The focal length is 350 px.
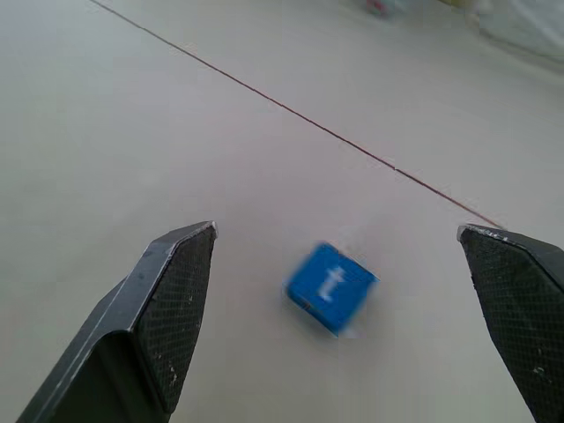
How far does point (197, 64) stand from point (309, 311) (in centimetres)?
18.5

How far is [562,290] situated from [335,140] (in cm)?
16.2

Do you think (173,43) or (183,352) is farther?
(173,43)

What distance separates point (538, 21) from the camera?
280mm

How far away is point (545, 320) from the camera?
0.216 ft

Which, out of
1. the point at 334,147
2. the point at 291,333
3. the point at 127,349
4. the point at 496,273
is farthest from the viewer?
the point at 334,147

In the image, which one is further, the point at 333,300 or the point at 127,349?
the point at 333,300

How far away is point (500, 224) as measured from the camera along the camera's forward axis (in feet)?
0.611

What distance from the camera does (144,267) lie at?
67mm

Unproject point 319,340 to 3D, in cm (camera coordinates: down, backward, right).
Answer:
(5.2, -13.9, 1.7)

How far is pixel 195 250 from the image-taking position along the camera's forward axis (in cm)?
8.4

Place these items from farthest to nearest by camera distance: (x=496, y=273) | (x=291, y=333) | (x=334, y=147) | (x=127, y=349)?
1. (x=334, y=147)
2. (x=291, y=333)
3. (x=496, y=273)
4. (x=127, y=349)

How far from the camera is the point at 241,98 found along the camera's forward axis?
22.5cm

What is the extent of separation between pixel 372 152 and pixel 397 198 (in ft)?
0.117

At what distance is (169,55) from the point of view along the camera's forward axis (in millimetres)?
242

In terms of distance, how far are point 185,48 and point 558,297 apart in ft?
0.845

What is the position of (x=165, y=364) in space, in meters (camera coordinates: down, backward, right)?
(0.029, -0.066, -0.021)

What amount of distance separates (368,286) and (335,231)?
3.5cm

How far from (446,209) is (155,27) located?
0.241 metres

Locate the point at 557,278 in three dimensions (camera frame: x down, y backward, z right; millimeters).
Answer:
(13, -65, 53)

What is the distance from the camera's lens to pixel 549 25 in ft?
0.909

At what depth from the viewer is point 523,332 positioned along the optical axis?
7.0 cm

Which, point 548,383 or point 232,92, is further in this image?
point 232,92
